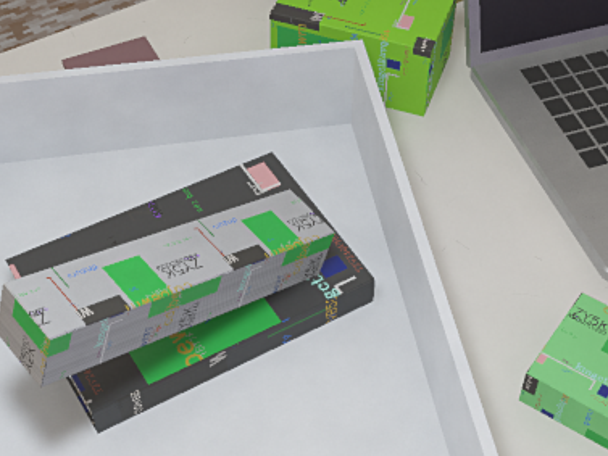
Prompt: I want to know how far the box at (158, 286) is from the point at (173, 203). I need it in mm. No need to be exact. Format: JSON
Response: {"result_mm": 148}

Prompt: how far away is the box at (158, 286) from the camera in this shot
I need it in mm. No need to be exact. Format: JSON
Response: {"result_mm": 617}

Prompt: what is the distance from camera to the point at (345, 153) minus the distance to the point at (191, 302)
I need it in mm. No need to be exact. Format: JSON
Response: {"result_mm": 186}

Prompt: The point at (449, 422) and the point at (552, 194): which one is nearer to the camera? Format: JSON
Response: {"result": "point at (449, 422)"}

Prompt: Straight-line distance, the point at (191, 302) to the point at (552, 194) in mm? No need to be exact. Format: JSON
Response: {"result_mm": 289}

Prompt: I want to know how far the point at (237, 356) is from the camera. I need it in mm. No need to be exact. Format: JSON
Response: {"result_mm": 692}

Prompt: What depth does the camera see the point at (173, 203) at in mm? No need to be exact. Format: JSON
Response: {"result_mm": 757}

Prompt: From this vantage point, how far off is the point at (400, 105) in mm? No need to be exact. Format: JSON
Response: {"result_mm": 851}

